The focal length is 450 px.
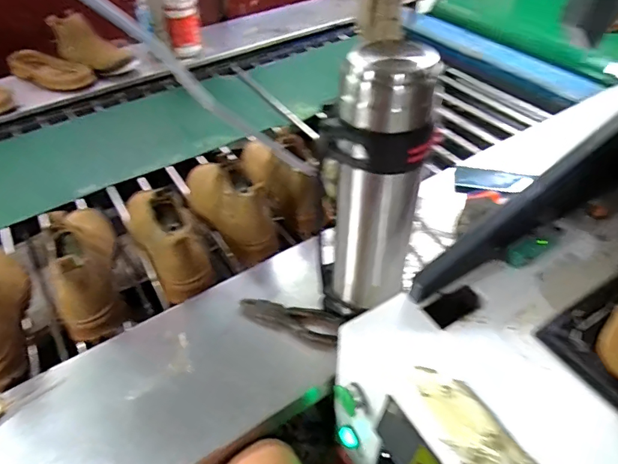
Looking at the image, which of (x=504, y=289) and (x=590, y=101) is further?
(x=590, y=101)

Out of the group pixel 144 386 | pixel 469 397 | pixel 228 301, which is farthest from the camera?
pixel 228 301

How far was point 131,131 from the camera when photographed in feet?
4.510

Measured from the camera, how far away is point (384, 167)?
19.79 inches

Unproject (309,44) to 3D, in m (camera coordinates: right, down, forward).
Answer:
(0.003, -0.699, 1.652)

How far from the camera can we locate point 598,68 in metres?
1.500

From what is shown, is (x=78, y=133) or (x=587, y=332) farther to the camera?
(x=78, y=133)

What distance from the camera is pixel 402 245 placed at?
0.615m

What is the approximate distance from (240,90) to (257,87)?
73 mm

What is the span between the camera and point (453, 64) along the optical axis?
4.750ft

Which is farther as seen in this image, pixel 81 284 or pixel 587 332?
pixel 81 284

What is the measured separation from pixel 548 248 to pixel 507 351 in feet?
0.611

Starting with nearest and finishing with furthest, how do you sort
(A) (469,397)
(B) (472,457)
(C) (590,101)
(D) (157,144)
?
1. (B) (472,457)
2. (A) (469,397)
3. (C) (590,101)
4. (D) (157,144)

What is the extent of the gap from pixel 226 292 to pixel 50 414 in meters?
0.290

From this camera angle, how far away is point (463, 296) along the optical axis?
1.914ft

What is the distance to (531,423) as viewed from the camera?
0.446m

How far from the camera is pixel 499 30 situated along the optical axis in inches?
69.50

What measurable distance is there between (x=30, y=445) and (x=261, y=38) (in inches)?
52.83

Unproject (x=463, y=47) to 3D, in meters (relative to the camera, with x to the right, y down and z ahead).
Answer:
(0.546, -0.651, 1.565)

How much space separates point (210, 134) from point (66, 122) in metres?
0.460

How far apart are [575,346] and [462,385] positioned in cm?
12.8

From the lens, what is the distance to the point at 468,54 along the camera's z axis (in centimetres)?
151.5

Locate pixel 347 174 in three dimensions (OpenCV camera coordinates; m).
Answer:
(0.046, -0.069, 0.535)
